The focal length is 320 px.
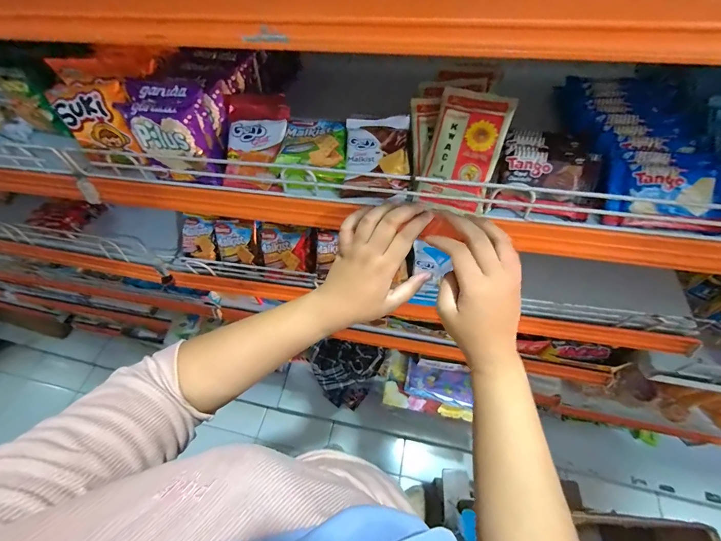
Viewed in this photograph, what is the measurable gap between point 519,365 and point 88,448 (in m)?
0.38

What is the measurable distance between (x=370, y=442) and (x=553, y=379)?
739 millimetres

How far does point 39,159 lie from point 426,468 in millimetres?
1754

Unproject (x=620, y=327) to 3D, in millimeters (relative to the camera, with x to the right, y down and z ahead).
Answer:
(394, 87, 480)

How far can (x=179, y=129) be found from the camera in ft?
1.15

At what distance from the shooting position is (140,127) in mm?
360

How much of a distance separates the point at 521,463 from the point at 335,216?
315mm

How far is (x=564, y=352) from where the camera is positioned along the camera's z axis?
0.62 m

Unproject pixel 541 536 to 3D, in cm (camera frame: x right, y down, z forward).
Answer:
(14.9, 21.8, 26.0)

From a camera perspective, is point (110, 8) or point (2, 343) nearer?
point (110, 8)

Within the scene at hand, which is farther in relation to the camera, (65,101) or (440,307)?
(65,101)

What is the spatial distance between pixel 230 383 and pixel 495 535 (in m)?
0.29

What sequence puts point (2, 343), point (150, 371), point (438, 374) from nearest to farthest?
1. point (150, 371)
2. point (438, 374)
3. point (2, 343)

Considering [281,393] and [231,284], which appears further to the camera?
[281,393]

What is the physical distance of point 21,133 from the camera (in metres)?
0.50

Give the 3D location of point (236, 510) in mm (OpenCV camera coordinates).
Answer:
(-88, 169, 223)

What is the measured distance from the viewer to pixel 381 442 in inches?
47.85

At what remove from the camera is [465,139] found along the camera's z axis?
34.4 cm

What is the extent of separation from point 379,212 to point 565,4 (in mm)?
204

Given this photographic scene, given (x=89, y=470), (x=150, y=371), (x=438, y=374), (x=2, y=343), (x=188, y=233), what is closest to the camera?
(x=89, y=470)

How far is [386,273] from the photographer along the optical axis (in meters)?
0.33

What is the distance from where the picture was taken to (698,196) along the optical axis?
0.31m

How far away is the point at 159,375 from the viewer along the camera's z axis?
1.106 ft
